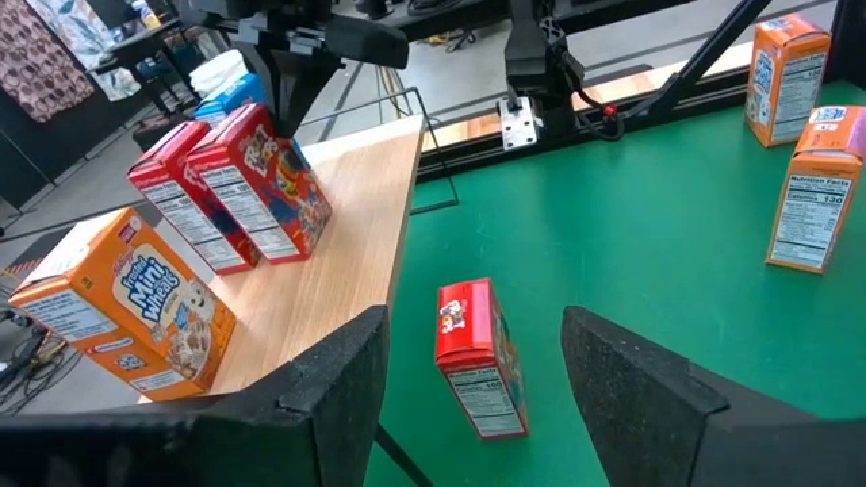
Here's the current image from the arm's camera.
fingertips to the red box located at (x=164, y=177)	34 centimeters
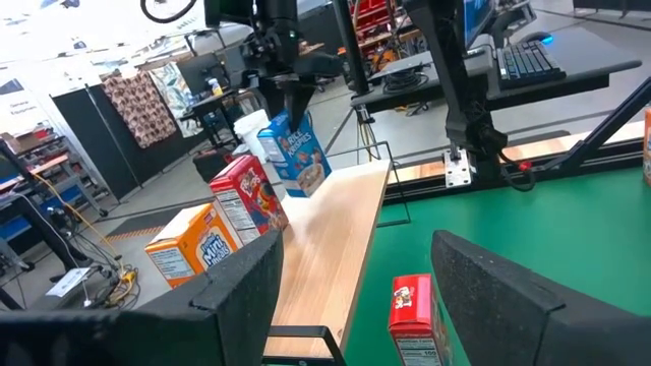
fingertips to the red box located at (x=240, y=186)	35 centimeters
